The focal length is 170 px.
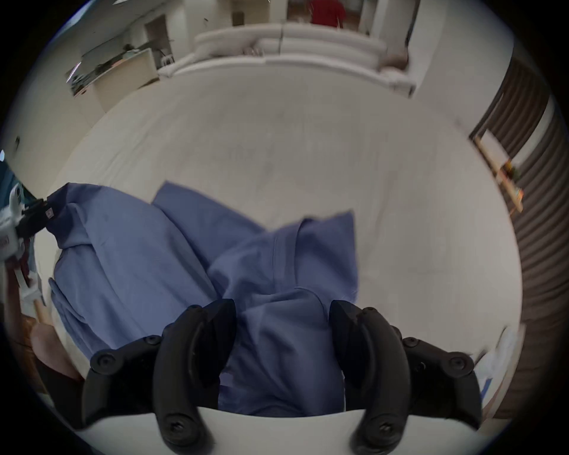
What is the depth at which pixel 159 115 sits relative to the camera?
253 millimetres

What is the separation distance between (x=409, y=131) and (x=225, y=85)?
0.425 meters

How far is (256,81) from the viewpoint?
290 mm

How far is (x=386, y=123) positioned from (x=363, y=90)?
15.4 centimetres

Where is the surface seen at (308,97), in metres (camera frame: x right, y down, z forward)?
(0.046, -0.253, 0.262)

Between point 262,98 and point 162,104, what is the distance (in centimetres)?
26.8

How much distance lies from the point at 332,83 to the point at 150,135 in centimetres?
43.4

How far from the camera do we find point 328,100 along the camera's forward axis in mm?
262

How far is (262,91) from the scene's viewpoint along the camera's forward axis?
26.7 cm

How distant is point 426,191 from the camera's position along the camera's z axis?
0.212 m

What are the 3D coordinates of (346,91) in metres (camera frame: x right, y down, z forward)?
(0.141, -0.313, 0.286)

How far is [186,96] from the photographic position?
0.895 feet

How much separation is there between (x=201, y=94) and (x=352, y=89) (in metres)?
0.358

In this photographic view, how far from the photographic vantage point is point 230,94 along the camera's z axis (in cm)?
26.6

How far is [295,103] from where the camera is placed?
9.95 inches

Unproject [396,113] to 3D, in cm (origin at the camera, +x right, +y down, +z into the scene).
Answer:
(25.7, -26.4, 27.2)

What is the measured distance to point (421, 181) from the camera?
0.217m
